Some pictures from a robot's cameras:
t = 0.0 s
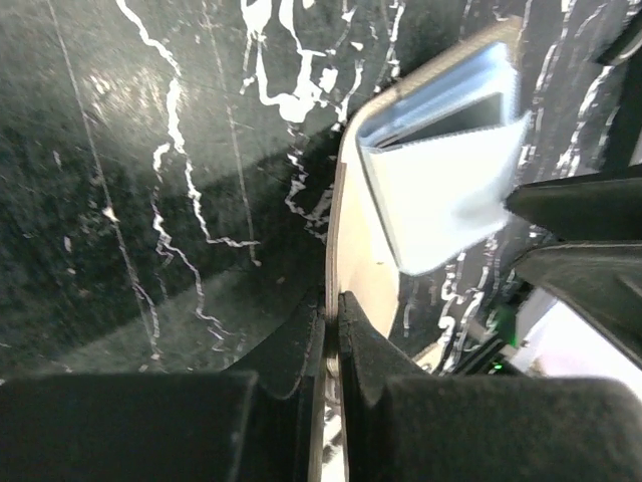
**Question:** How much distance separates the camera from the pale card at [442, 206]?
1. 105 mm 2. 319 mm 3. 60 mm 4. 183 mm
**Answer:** 4. 183 mm

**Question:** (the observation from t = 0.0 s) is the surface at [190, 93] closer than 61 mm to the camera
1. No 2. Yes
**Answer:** 1. No

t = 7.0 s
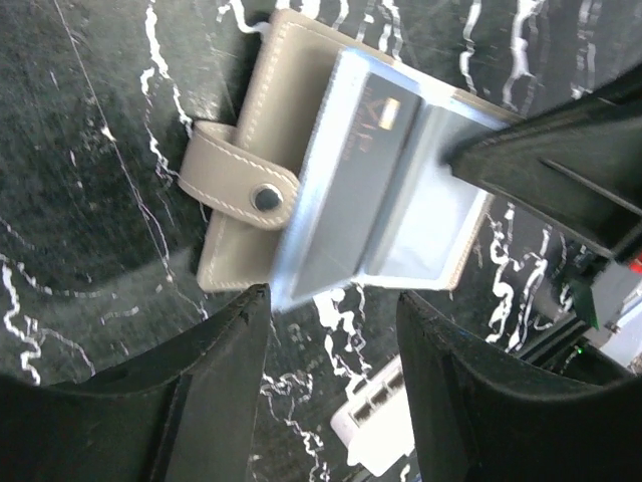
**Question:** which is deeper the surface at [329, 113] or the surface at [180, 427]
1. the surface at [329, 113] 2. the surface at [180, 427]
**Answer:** 1. the surface at [329, 113]

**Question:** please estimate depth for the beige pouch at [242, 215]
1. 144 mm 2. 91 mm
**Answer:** 1. 144 mm

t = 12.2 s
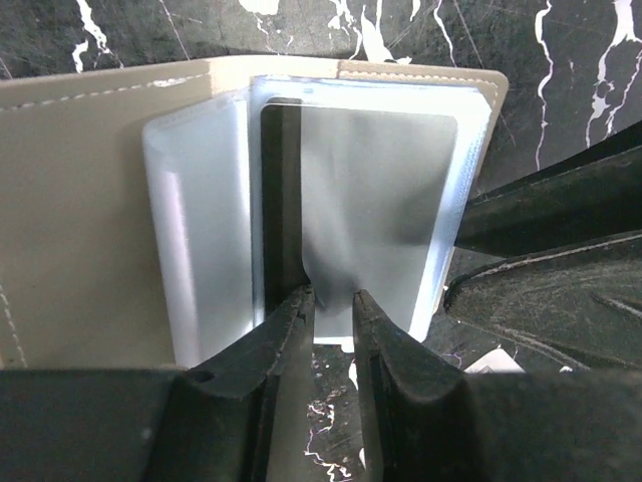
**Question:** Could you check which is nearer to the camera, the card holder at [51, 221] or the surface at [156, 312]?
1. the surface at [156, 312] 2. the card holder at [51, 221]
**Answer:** 2. the card holder at [51, 221]

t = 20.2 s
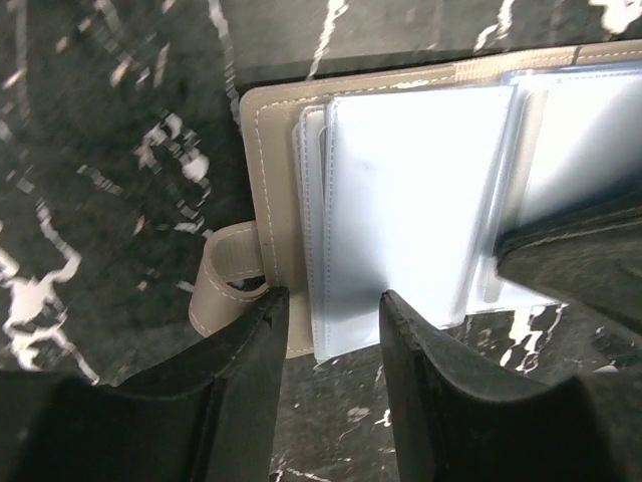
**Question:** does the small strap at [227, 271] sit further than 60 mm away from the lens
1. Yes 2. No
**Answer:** 1. Yes

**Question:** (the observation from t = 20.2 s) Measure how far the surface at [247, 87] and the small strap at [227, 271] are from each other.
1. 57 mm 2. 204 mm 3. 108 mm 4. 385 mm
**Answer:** 1. 57 mm

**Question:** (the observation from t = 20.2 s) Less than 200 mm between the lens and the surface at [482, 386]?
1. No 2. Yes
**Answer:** 2. Yes

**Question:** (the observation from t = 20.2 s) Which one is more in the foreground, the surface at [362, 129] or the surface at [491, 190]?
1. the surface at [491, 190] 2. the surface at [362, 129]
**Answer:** 2. the surface at [362, 129]

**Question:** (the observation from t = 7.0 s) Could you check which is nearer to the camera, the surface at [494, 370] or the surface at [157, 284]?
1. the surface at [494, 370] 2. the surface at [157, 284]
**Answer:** 1. the surface at [494, 370]

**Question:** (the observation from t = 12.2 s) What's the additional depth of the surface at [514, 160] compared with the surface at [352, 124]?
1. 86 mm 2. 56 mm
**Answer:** 2. 56 mm

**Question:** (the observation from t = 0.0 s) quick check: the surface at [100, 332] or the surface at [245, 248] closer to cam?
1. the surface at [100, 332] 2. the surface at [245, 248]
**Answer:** 1. the surface at [100, 332]

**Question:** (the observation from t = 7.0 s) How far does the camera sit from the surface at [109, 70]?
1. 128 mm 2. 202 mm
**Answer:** 1. 128 mm

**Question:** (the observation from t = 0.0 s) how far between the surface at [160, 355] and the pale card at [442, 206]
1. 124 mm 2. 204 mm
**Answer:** 1. 124 mm

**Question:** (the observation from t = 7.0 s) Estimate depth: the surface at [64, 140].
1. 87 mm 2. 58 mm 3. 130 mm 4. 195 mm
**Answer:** 3. 130 mm

